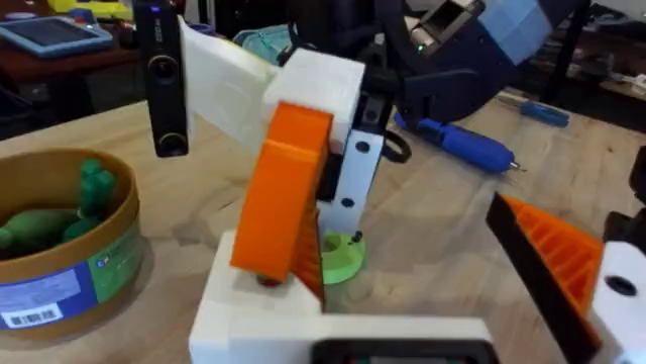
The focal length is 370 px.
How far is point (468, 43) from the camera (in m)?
0.25
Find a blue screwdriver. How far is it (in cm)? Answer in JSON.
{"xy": [469, 146], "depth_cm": 54.1}
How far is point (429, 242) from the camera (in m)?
0.41
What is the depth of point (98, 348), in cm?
27.9
